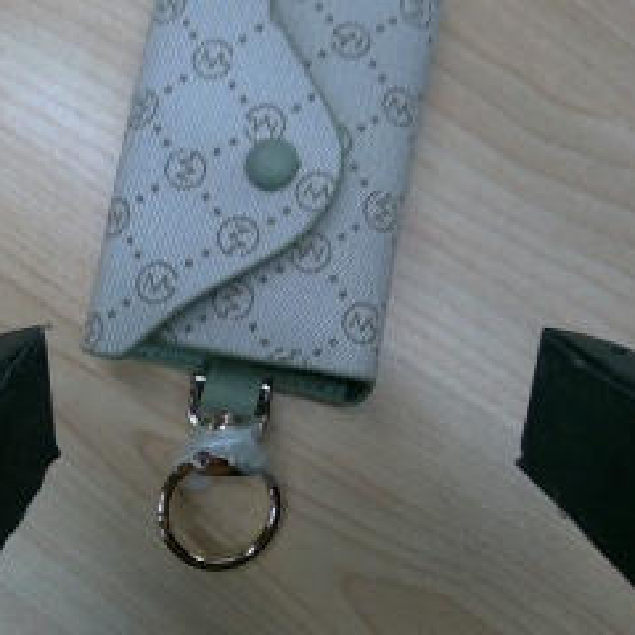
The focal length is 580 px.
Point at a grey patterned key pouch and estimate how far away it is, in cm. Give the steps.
Pixel: (268, 186)
Opposite edges: (106, 246), (385, 295)
Span in pixels = sqrt((385 - 106)^2 + (295 - 246)^2) = 283 px
Physical span: about 5.9 cm
Distance = focal length * physical span / span in pixels = 580 * 5.9 / 283 = 12.1 cm
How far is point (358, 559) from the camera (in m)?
0.134
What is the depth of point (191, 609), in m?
0.134
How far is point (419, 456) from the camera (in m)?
0.137
